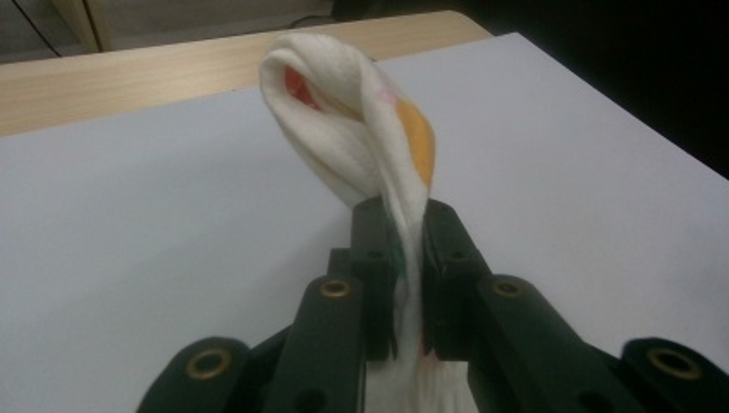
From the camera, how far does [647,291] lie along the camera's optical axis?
26.4cm

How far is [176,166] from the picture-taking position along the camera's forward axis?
0.228m

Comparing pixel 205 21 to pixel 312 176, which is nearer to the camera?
pixel 312 176

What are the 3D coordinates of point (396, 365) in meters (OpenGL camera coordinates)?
(0.007, -0.037, -0.087)

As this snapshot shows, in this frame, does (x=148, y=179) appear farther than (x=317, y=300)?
Yes

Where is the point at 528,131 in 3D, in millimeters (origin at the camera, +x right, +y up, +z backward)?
(155, 71, -353)

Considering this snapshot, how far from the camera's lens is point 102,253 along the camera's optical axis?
0.185 metres

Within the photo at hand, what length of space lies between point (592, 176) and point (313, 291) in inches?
13.49

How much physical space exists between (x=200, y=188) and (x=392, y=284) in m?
0.175

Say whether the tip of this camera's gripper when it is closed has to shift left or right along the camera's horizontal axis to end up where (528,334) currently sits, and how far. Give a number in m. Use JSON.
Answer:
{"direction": "right", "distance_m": 0.017}

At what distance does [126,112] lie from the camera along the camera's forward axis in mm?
243

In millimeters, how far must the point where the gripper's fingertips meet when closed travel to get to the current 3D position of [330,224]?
121

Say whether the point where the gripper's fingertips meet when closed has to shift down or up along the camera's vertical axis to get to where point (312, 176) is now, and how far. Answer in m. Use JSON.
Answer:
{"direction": "up", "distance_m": 0.028}

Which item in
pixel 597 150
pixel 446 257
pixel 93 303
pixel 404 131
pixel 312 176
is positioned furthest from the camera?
pixel 597 150

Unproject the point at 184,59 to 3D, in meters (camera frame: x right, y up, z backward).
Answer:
(-0.156, 0.128, -0.321)

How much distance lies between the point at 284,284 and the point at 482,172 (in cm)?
18.2

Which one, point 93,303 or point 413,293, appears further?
point 93,303

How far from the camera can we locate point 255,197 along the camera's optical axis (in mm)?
229

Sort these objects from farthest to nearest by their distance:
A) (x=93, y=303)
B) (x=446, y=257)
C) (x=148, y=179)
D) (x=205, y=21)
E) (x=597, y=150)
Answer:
(x=205, y=21), (x=597, y=150), (x=148, y=179), (x=93, y=303), (x=446, y=257)

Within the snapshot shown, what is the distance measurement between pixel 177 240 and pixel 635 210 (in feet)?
1.163

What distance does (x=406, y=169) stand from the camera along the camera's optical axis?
3.95 inches

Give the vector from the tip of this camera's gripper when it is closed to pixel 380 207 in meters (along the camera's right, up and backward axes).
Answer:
(-0.005, 0.007, 0.010)

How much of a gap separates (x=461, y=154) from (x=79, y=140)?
26.4cm

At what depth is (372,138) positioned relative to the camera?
107 millimetres

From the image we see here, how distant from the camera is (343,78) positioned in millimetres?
110

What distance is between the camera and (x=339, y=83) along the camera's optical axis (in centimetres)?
11.1

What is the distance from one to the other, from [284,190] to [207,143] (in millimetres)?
61
